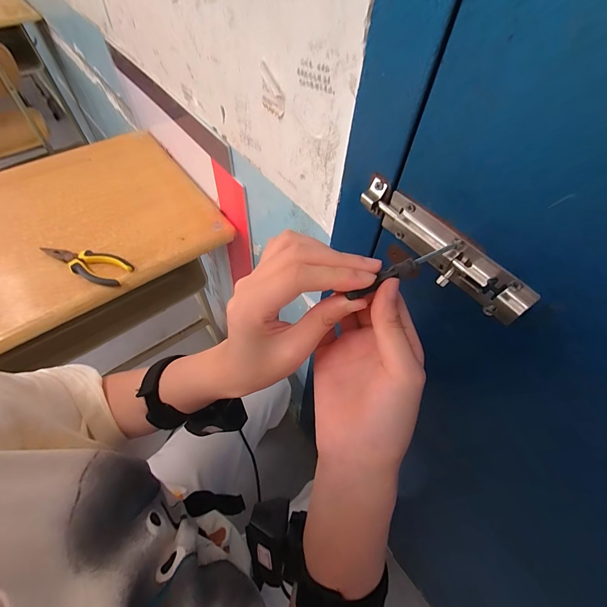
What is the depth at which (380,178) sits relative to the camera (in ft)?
0.83

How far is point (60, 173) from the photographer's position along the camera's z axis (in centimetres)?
64.9

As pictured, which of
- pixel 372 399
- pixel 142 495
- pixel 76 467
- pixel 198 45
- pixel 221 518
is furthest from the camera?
pixel 221 518

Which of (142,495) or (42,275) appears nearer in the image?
(142,495)

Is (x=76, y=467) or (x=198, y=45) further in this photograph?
(x=198, y=45)

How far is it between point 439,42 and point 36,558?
36.9 cm

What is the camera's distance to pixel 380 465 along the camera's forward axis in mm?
182

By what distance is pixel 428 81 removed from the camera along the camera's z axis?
7.43 inches

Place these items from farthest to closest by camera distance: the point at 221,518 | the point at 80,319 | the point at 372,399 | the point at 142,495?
1. the point at 80,319
2. the point at 221,518
3. the point at 142,495
4. the point at 372,399

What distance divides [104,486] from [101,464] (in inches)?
0.72

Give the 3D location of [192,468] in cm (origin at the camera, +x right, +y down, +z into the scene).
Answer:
(-20.3, 30.3, 57.7)

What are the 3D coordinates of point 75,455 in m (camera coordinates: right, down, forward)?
(-0.174, 0.115, 0.240)

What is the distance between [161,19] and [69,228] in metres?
0.37

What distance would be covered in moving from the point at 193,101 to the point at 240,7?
0.23 m

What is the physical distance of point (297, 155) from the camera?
13.84 inches

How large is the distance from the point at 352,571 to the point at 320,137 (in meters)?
0.36

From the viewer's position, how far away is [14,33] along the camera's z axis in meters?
1.27

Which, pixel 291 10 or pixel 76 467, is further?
pixel 291 10

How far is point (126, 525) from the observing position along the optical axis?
230mm

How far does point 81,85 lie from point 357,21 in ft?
7.12

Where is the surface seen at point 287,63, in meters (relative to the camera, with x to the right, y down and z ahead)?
(-0.016, -0.229, 0.300)

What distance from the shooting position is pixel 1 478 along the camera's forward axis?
196 mm

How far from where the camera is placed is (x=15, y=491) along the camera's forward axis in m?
0.20
